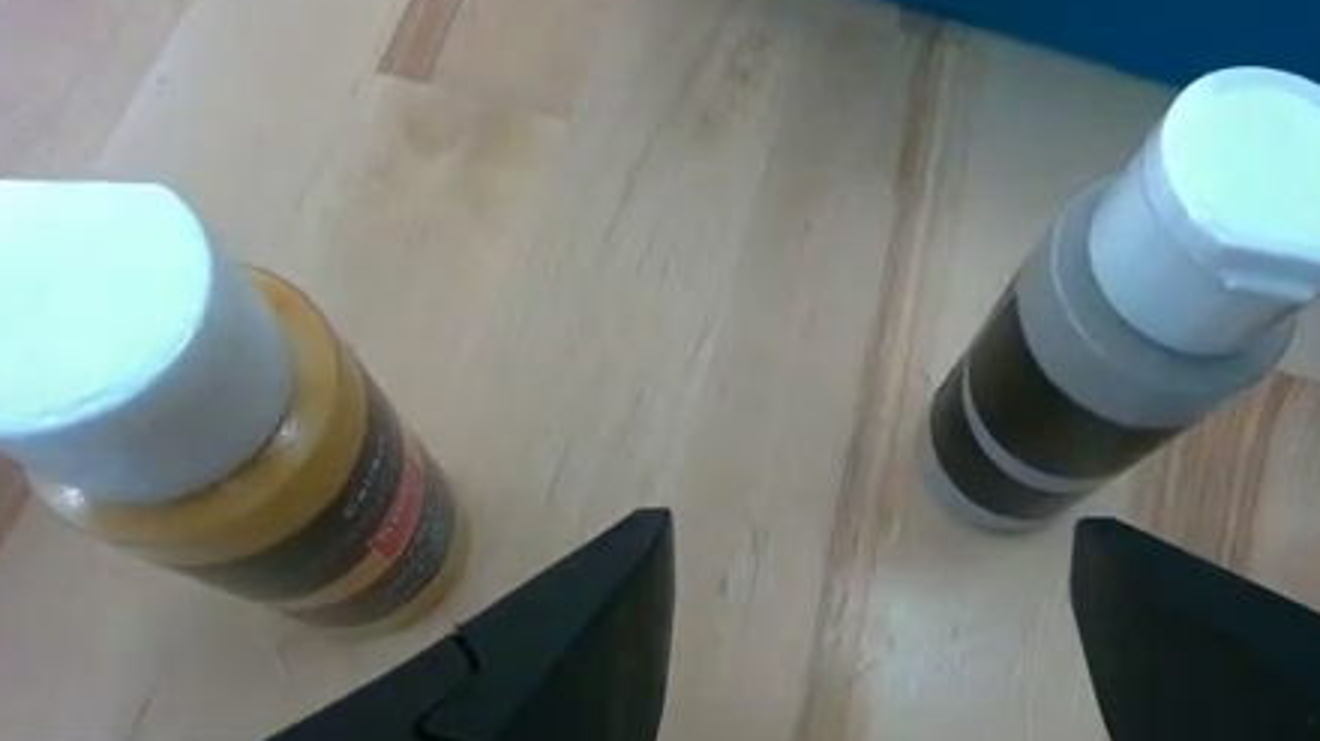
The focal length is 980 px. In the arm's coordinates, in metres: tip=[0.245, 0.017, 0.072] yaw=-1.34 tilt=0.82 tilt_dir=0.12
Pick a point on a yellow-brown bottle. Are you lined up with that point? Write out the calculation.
Yellow-brown bottle: at (124, 358)
Spot straight below the gripper: (800, 672)
Error right in the picture ≈ -0.070 m
Error up in the picture ≈ 0.007 m
Picture right, in the arm's axes = (cos(yaw), sin(yaw)) = (cos(-1.34), sin(-1.34)) = (0.229, -0.973)
Picture up, in the arm's axes = (-sin(yaw), cos(yaw)) = (0.973, 0.229)
Move = error right × picture right + error up × picture up = -0.070 × (0.229, -0.973) + 0.007 × (0.973, 0.229) = (-0.009, 0.070) m
New position = tip + move = (0.245, 0.017) + (-0.009, 0.070) = (0.236, 0.087) m
Length of the move = √((-0.009)² + 0.070²) = 0.071 m
Lined up (within 0.02 m)? 0.071 ≥ 0.02, so no
